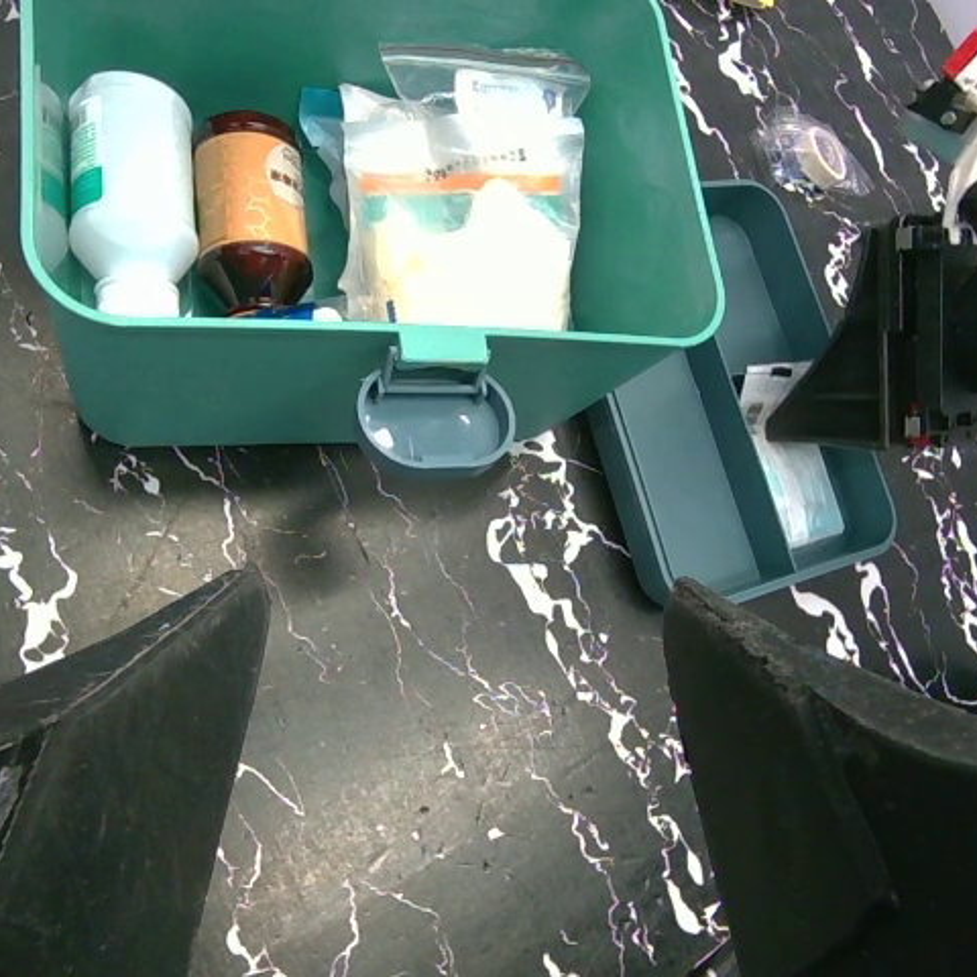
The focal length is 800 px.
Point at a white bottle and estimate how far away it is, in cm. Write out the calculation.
Position in the image: (133, 235)
Edges: (70, 194), (192, 194)
Size in pixels = 192 − 70 = 122 px
Physical size ≈ 4.3 cm
Distance from the camera = focal length × physical size ÷ size in pixels = 800 × 4.3 ÷ 122 = 28.2 cm
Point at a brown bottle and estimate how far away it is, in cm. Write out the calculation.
Position in the image: (255, 265)
Edges: (201, 216), (302, 205)
Size in pixels = √((302 − 201)² + (216 − 205)²) = 102 px
Physical size ≈ 3.9 cm
Distance from the camera = focal length × physical size ÷ size in pixels = 800 × 3.9 ÷ 102 = 30.6 cm
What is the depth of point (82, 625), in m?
0.29
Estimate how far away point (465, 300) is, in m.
0.29
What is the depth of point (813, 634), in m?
0.41
